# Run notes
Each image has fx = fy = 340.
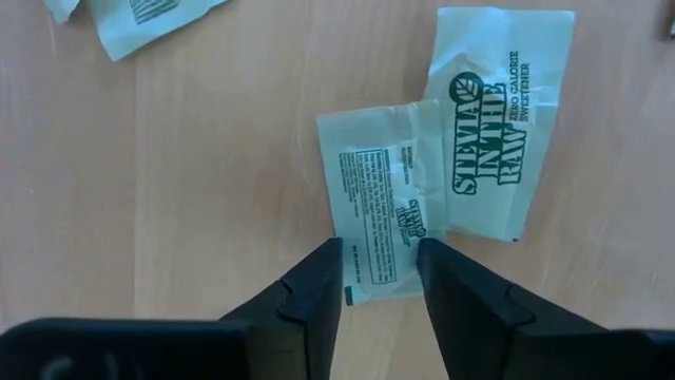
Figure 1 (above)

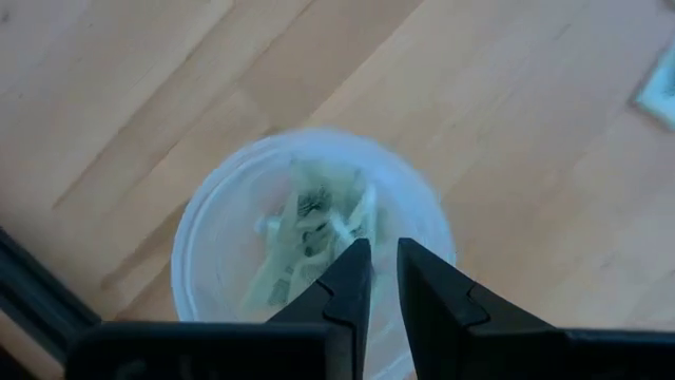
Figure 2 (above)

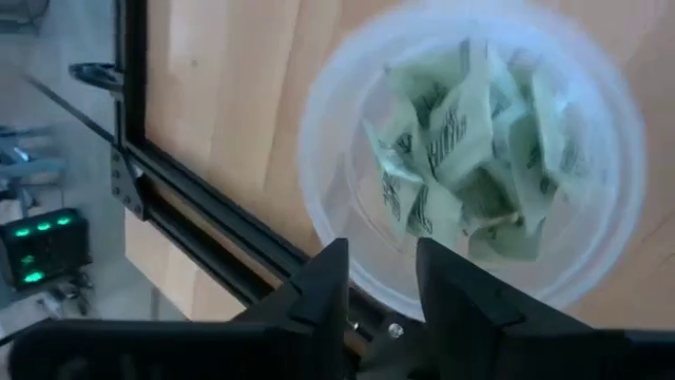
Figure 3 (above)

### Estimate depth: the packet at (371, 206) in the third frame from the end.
Around 9.3 centimetres.

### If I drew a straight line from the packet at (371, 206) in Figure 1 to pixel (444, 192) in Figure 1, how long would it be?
Best guess: 2.0 centimetres.

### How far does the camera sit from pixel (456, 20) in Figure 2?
Its depth is about 21.0 centimetres.

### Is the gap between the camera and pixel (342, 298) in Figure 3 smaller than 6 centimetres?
no

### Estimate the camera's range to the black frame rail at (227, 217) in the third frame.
About 28.6 centimetres from the camera.

